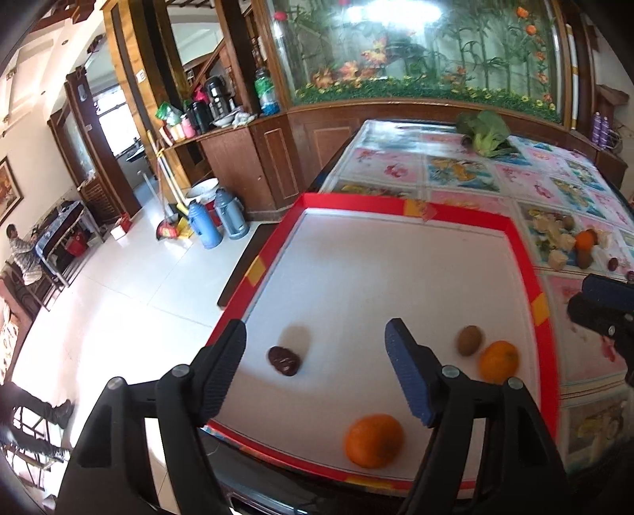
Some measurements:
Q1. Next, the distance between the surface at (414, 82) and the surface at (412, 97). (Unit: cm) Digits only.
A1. 9.3

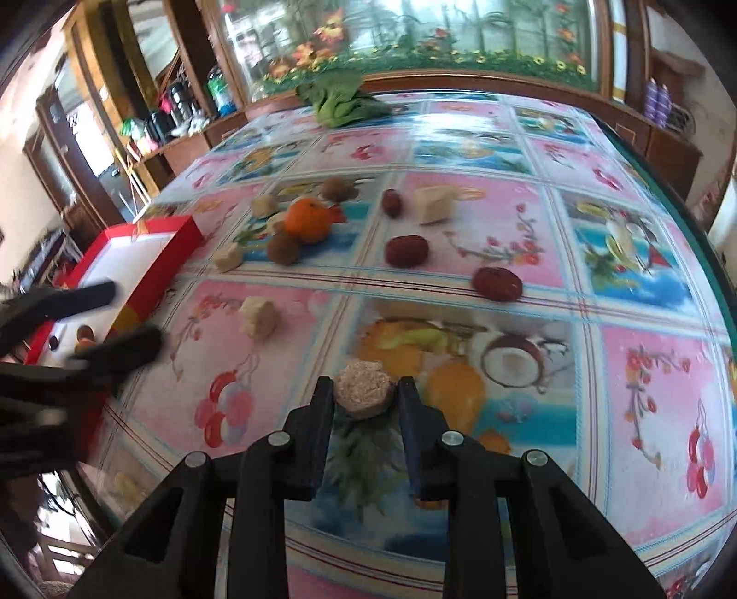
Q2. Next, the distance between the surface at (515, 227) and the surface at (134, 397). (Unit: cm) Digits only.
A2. 30.6

